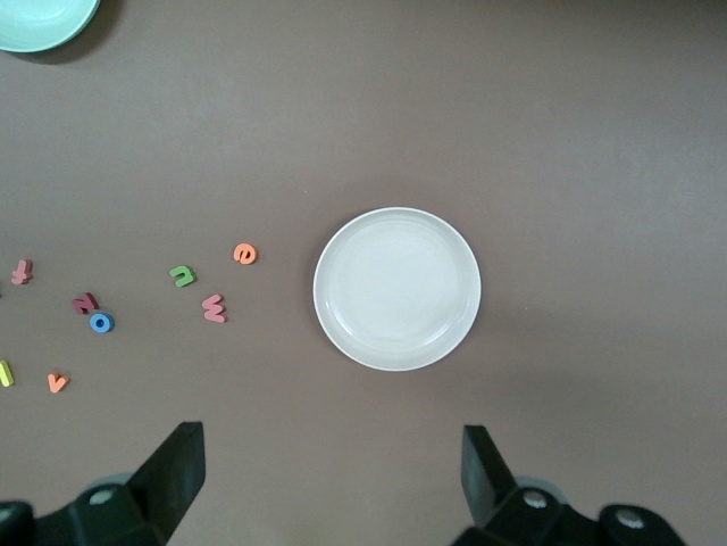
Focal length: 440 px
Distance from camera to pixel <218, 441>: does it exceed 0.3m? (Y/N)
=> Y
Distance from camera to pixel <331, 427>: does it exceed 1.2m? (Y/N)
=> N
Distance from camera to pixel <83, 469>: does it exceed 0.2m? (Y/N)
=> Y
Distance from camera to pixel <335, 448>: does it exceed 1m? (Y/N)
=> N
Distance from camera to pixel <391, 93>: does it exceed 0.3m? (Y/N)
=> Y
